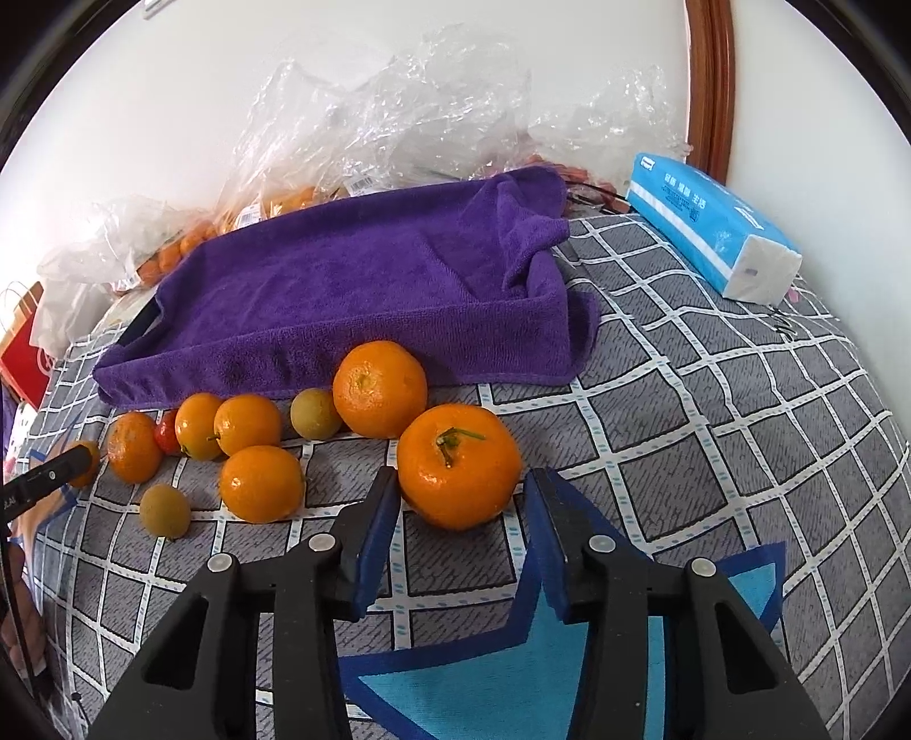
Query: In Hebrew reading order, which of the small red fruit at (x=165, y=438) or the larger orange at (x=460, y=461) would be read first?
[A] the small red fruit
[B] the larger orange
Result: B
Query: If the wrist turned the camera toward the blue tissue pack, would it be turning right or left?
[A] left
[B] right
Result: B
Query: If you subtract the horizontal image position of the larger orange at (x=460, y=461) from that of the small red fruit at (x=165, y=438), measured from the left edge, is the result positive?
[A] no
[B] yes
Result: A
Query: If you convert top-origin pixel y to y-up coordinates using y' = height - y, which has the smaller y', the small red fruit at (x=165, y=438) or the blue tissue pack?
[A] the small red fruit
[B] the blue tissue pack
Result: A
Query: Would rotating the camera to the right push the blue tissue pack further from the centre of view?
[A] yes
[B] no
Result: B
Query: Which would a tape measure from the camera show a smaller reading for, the blue tissue pack or the larger orange at (x=460, y=461)?
[A] the larger orange
[B] the blue tissue pack
Result: A
